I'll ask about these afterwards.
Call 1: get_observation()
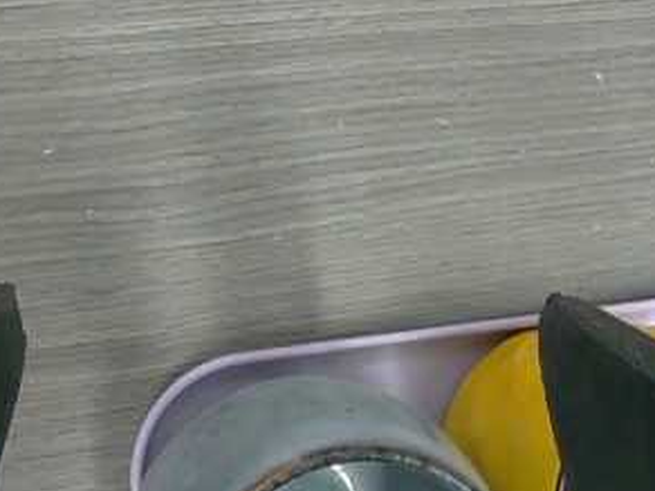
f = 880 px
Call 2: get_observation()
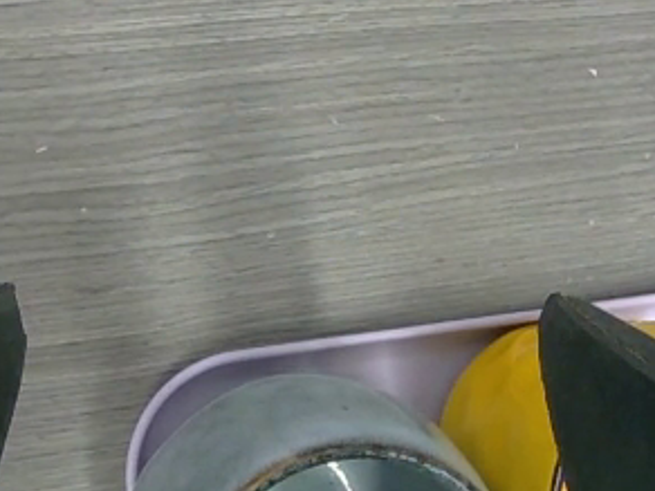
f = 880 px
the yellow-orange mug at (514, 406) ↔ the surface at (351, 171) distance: 9.3 cm
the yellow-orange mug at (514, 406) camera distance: 23.7 cm
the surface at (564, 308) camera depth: 14.0 cm
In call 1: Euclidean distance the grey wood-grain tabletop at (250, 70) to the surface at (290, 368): 9.5 cm
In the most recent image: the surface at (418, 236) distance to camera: 29.0 cm
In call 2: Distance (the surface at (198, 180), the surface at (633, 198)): 15.2 cm
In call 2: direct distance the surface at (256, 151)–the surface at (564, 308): 15.5 cm
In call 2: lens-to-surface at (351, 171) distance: 28.6 cm
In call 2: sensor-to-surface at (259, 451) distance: 19.3 cm
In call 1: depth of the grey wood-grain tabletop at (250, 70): 27.9 cm
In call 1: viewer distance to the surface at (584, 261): 30.5 cm
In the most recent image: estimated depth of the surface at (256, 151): 27.8 cm
